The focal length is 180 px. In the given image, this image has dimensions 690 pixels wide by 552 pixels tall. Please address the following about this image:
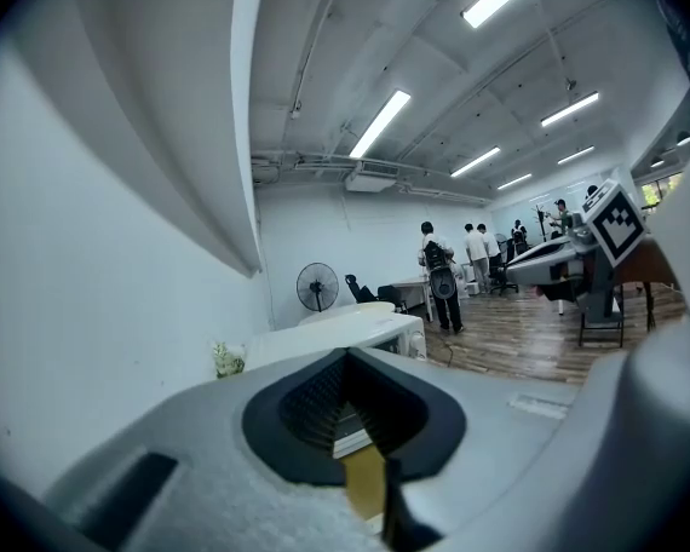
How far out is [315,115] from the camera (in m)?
1.959

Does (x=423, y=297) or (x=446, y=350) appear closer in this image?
(x=446, y=350)

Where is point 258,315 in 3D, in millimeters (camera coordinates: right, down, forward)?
(-1044, 490, 2086)

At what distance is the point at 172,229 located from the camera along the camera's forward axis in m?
0.319

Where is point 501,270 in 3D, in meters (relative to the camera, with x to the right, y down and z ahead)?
(3.534, -0.054, 3.409)

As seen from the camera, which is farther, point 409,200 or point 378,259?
point 409,200

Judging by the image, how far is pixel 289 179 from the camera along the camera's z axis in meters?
3.227

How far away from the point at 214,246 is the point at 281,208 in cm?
283.5

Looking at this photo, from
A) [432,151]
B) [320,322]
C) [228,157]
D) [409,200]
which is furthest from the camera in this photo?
[409,200]

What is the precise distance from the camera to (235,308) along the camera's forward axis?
0.966 meters

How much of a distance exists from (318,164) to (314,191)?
0.686m

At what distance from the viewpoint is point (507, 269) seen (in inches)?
129.21

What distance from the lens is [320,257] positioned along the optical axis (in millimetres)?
3371

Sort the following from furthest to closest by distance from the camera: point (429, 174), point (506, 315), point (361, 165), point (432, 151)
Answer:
point (429, 174) → point (432, 151) → point (361, 165) → point (506, 315)

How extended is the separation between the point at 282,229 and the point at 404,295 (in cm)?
287.5

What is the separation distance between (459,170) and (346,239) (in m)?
3.088

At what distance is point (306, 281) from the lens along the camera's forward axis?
301.9 cm

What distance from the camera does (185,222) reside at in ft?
1.302

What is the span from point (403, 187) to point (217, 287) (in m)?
4.261

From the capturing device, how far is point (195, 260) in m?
0.458

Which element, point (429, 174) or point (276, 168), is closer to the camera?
point (276, 168)

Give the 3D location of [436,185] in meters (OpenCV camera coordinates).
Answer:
(2.409, -2.324, 4.157)

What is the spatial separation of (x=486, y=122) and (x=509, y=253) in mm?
2777
